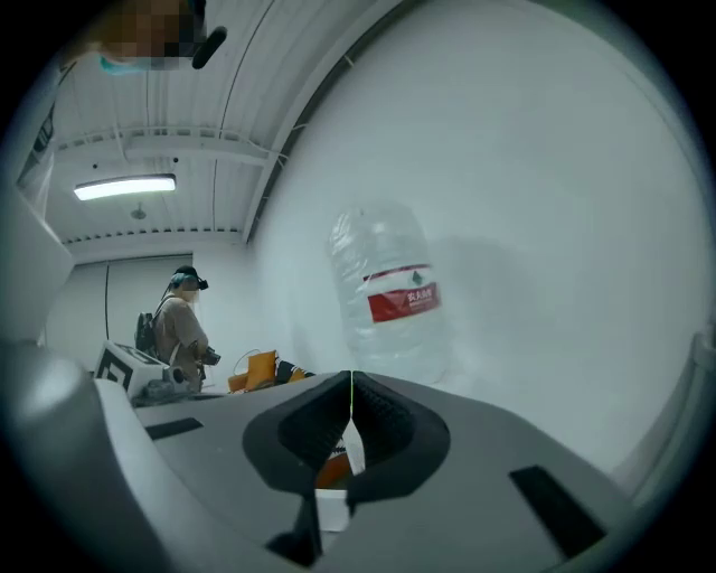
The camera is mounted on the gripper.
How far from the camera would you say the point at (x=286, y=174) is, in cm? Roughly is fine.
Its depth is about 138 centimetres.

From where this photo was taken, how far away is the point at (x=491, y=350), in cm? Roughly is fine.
Roughly 38 centimetres from the viewpoint.

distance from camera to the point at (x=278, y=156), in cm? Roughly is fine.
The camera is 131 centimetres from the point at (x=278, y=156).

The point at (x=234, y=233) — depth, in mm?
Around 2541 millimetres.

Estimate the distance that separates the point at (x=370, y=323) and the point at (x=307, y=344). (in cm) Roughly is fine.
They're about 103 centimetres apart.

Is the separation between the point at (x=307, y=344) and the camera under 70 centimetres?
No

